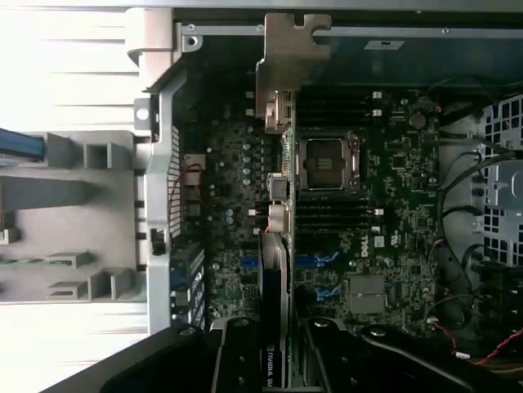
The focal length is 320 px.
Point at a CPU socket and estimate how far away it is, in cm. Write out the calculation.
Pixel: (328, 160)
Edges: (328, 137), (328, 190)
Size in the image = 190 - 137 = 53 px
Physical size ≈ 6.2 cm
Distance from the camera = focal length × physical size / size in the image = 320 × 6.2 / 53 = 37.4 cm
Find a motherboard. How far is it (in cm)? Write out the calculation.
Pixel: (364, 151)
Edges: (203, 205), (434, 213)
Size in the image = √((434 - 203)² + (213 - 205)²) = 231 px
Physical size ≈ 28.1 cm
Distance from the camera = focal length × physical size / size in the image = 320 × 28.1 / 231 = 38.9 cm
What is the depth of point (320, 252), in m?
0.388
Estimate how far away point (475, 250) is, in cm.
40.4
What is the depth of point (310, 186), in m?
0.382
